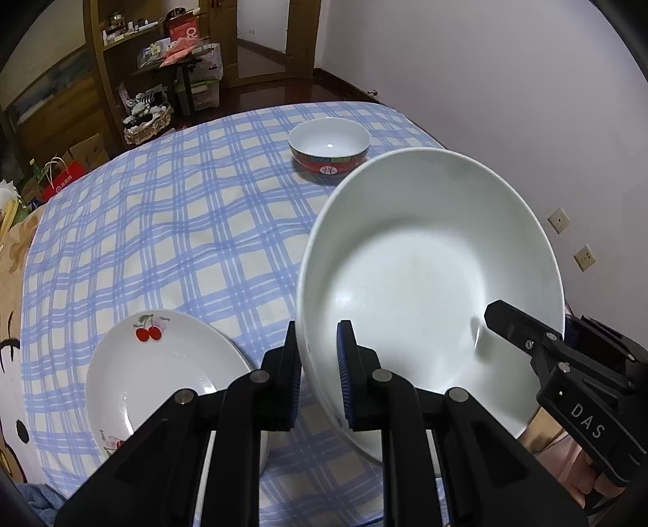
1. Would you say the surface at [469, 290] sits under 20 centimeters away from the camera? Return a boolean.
true
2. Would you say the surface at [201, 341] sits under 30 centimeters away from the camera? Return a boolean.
true
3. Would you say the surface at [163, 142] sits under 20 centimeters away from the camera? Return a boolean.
false
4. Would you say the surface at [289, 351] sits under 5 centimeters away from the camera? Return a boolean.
false
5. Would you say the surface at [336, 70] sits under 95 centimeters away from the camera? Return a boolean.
false
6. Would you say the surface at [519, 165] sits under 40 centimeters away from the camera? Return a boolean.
false
